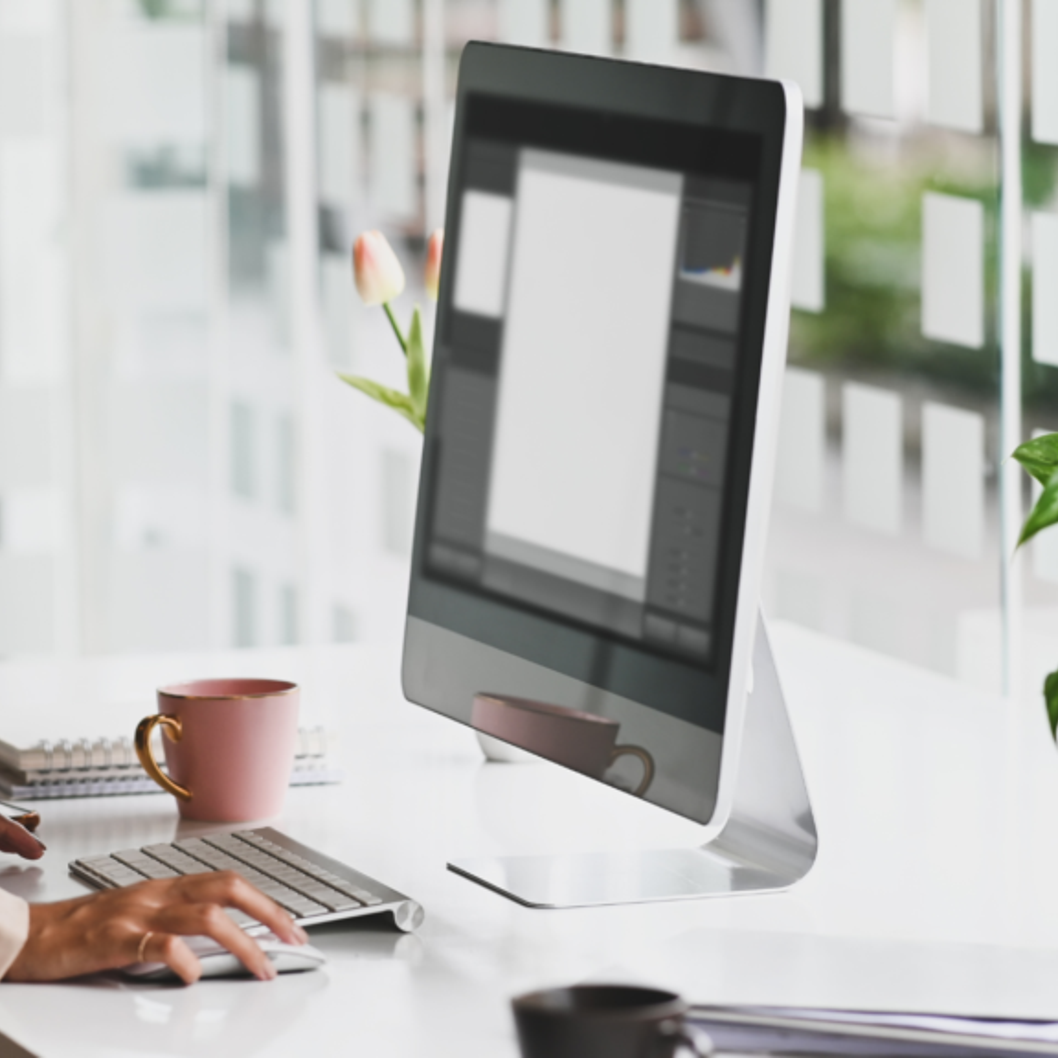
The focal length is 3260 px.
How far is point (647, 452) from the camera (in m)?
1.87
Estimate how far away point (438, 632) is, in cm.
210.0
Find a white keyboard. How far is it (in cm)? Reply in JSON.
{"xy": [267, 873], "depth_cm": 188.0}
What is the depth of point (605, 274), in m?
1.92
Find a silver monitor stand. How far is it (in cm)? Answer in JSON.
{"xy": [706, 867], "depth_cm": 193.3}
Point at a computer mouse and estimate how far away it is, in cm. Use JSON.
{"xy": [230, 961], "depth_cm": 173.7}
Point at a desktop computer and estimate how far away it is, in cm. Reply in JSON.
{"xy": [592, 480], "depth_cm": 191.9}
